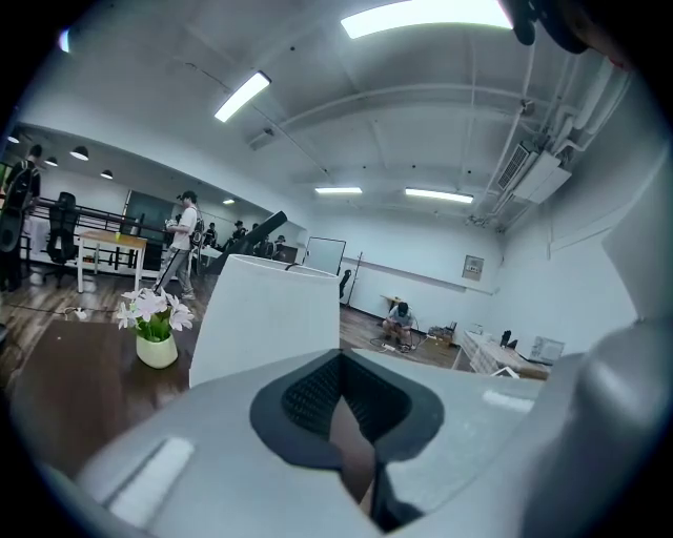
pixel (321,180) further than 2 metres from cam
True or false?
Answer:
True.
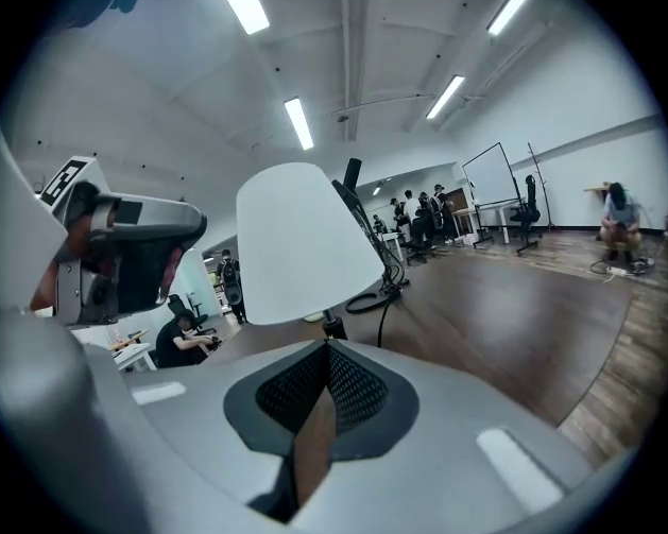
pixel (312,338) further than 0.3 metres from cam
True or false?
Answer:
True.
